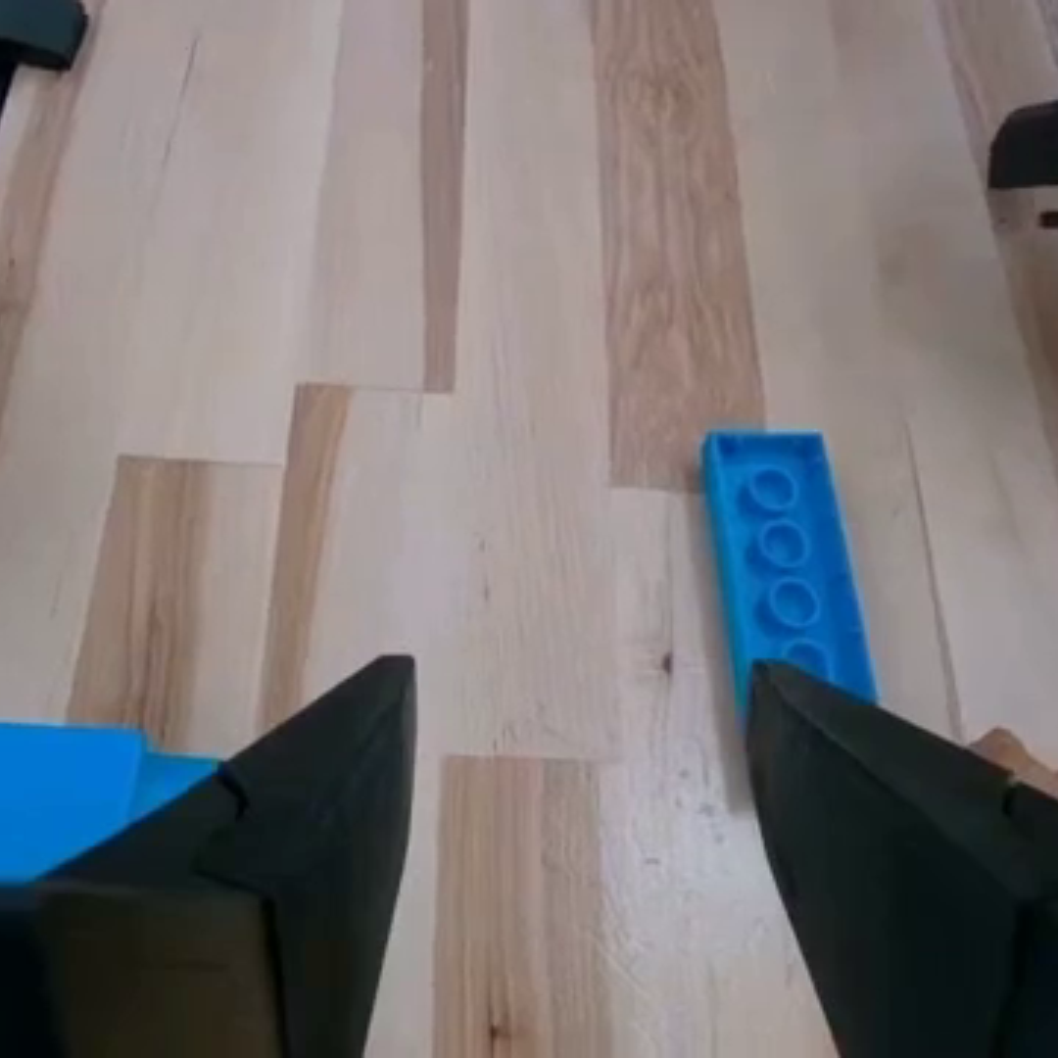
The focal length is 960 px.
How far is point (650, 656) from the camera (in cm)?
24.3
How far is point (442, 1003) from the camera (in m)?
0.205
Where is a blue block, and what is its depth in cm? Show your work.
Location: (783, 568)
Edges: (718, 576), (848, 557)
Size in pixels = sqrt((848 - 718)**2 + (576 - 557)**2) = 131 px
Real size ~ 3.5 cm
Distance from the camera = focal length * real size / size in pixels = 960 * 3.5 / 131 = 25.6 cm
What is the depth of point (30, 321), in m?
0.263
